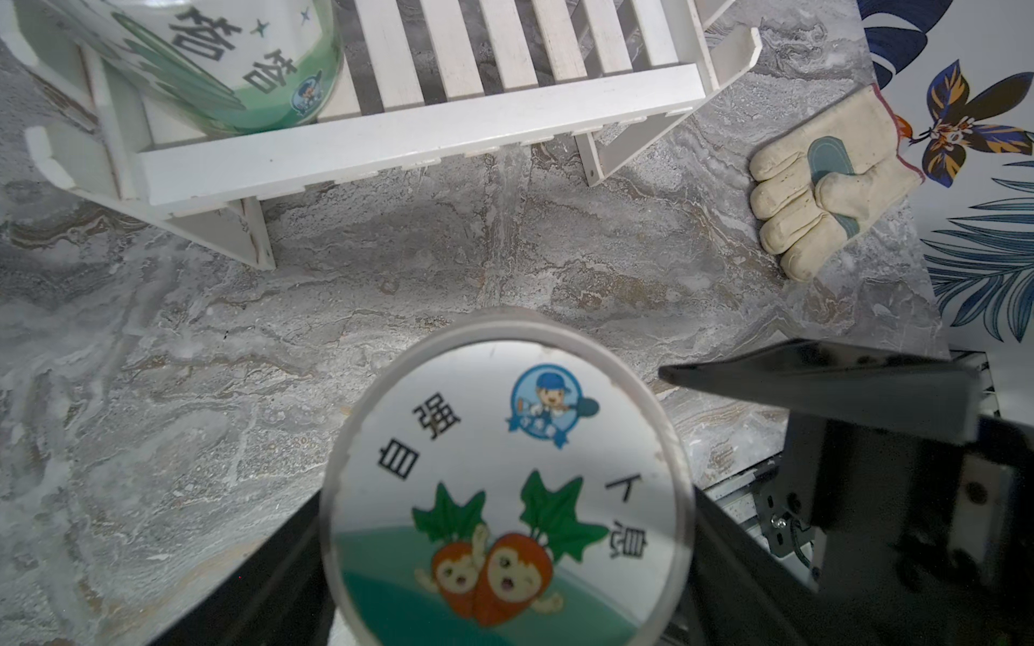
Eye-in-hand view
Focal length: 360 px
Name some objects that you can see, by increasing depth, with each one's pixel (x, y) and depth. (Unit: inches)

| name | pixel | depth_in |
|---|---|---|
| white wooden rack | [624, 76] | 7.7 |
| beige work glove | [824, 184] | 15.5 |

